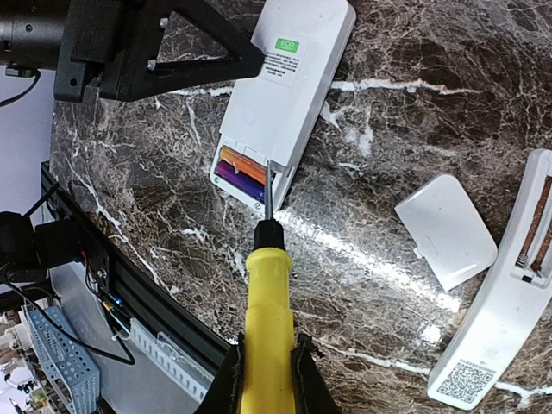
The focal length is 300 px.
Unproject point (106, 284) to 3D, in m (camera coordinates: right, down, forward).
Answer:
(-0.208, 0.099, 0.334)

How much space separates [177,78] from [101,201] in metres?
0.25

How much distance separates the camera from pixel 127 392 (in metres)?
0.42

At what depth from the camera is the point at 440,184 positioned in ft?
0.42

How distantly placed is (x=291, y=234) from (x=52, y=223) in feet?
1.11

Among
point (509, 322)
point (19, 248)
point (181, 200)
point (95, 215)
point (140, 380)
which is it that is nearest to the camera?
point (509, 322)

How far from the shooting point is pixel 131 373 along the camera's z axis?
377 millimetres

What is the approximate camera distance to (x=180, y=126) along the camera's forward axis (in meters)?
0.23

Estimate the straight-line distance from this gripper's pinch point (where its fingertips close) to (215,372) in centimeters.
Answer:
20.5

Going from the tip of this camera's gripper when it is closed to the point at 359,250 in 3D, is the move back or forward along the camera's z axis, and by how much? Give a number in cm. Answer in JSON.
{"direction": "forward", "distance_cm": 7.2}

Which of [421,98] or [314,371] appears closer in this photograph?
[314,371]

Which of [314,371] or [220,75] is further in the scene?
[220,75]

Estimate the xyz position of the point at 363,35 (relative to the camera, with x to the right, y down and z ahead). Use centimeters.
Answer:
(5.3, -9.6, 14.0)

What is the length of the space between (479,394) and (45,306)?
0.78m

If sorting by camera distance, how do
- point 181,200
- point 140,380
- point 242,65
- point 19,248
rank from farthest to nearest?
point 140,380 → point 19,248 → point 181,200 → point 242,65

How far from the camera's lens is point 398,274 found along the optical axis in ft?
0.51

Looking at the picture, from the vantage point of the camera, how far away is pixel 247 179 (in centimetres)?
18.1

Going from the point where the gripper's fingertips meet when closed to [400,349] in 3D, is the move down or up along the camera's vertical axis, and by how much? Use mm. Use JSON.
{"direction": "down", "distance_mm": 38}

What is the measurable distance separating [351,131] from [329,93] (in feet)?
0.08

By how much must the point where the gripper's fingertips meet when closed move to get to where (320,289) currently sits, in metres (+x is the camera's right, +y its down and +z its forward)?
(0.033, 0.001, 0.090)

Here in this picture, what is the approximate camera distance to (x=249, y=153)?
0.578ft

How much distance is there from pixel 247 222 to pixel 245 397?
0.15m

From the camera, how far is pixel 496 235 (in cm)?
12.2

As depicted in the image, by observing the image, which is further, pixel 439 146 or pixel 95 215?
pixel 95 215

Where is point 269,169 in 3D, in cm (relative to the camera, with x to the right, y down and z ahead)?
(0.1, -2.1, 16.6)

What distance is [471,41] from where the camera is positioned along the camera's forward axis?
11.0 cm

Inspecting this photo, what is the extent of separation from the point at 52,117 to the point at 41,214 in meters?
0.21
